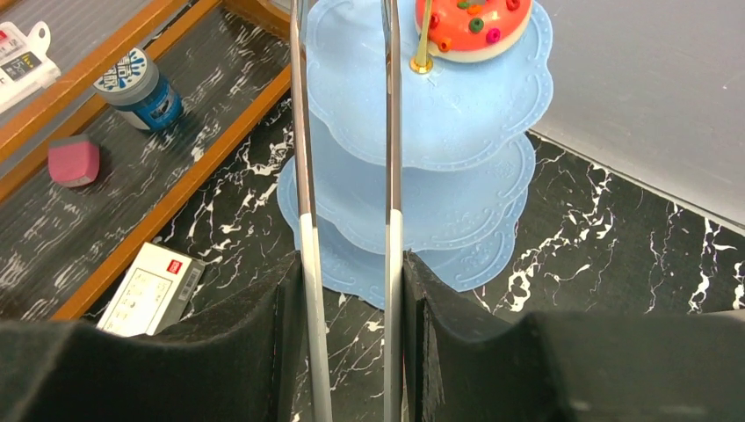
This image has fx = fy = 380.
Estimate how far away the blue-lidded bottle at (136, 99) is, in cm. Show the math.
Real span ≈ 6.1 cm
Edges: (121, 114), (163, 75)
Apparent span = √((163 - 121)² + (114 - 75)²) = 57 px
Depth = focal length · real span / apparent span = 380 · 6.1 / 57 = 40.7 cm
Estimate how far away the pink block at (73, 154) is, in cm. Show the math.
Real span ≈ 5.6 cm
Edges: (73, 136), (73, 186)
Apparent span = 186 - 136 = 50 px
Depth = focal length · real span / apparent span = 380 · 5.6 / 50 = 42.6 cm
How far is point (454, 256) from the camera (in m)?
0.393
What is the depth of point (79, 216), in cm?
42.4
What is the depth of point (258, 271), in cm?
40.0
